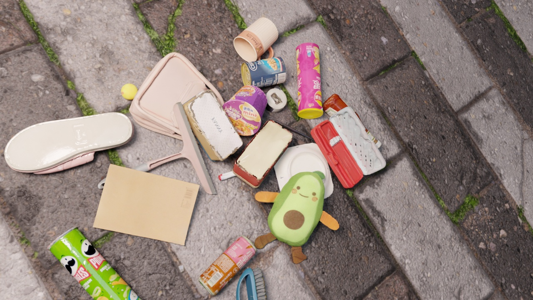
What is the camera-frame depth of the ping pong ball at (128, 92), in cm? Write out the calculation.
Edges: (120, 90), (137, 90)
True size across the view ≈ 4.3 cm
Size in pixels = 137 - 120 = 17 px
Focal length ≈ 380 px
Distance from the camera = focal length · true size / size in pixels = 380 · 4.3 / 17 = 96.1 cm
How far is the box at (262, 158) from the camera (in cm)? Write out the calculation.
Edges: (281, 126), (242, 180)
True size across the view ≈ 17.4 cm
Size in pixels = √((281 - 242)² + (180 - 126)²) = 67 px
Distance from the camera = focal length · true size / size in pixels = 380 · 17.4 / 67 = 98.7 cm
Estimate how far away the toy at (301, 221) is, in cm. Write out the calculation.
Edges: (297, 173), (297, 263)
True size across the view ≈ 23.0 cm
Size in pixels = 263 - 173 = 90 px
Distance from the camera = focal length · true size / size in pixels = 380 · 23.0 / 90 = 97.1 cm
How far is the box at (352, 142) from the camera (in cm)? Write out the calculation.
Edges: (332, 115), (369, 174)
True size across the view ≈ 19.6 cm
Size in pixels = √((369 - 332)² + (174 - 115)²) = 70 px
Distance from the camera = focal length · true size / size in pixels = 380 · 19.6 / 70 = 106.4 cm
